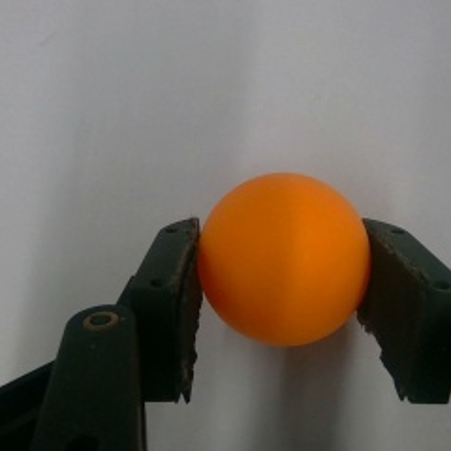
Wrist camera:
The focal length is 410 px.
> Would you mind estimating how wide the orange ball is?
About 3.4 centimetres.
